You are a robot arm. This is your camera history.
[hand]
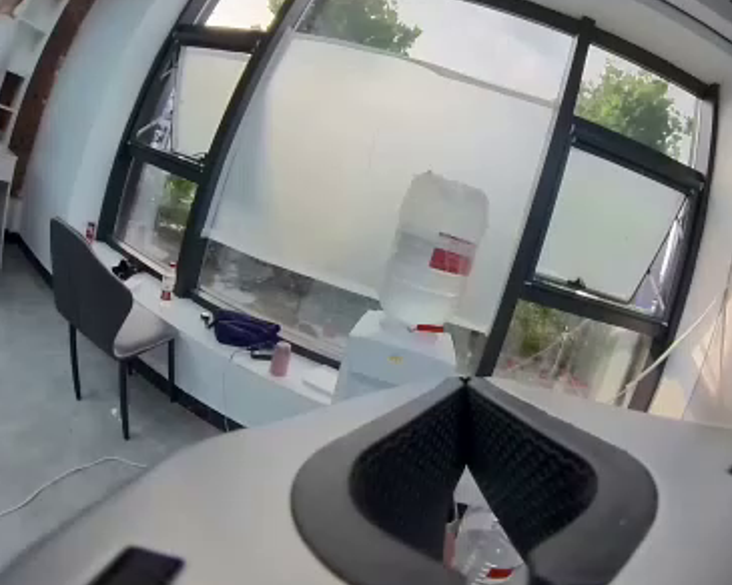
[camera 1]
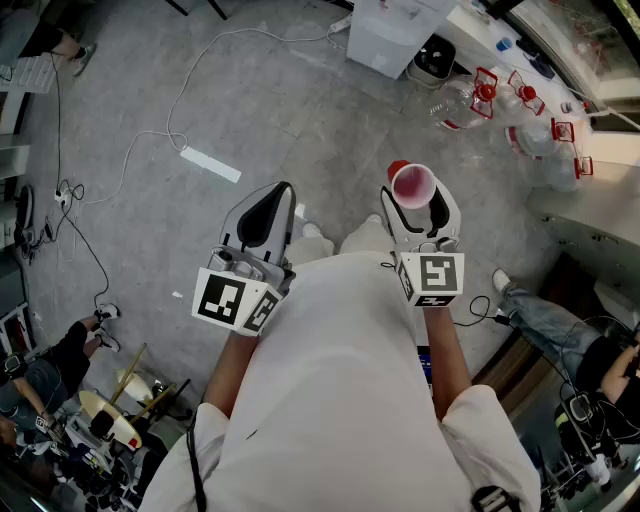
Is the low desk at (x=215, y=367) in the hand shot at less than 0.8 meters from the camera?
No.
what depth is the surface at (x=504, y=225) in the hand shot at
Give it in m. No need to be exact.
1.3 meters.
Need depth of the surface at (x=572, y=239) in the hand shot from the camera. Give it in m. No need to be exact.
1.2 meters.
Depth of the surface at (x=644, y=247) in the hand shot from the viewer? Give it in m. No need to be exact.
1.1 meters.
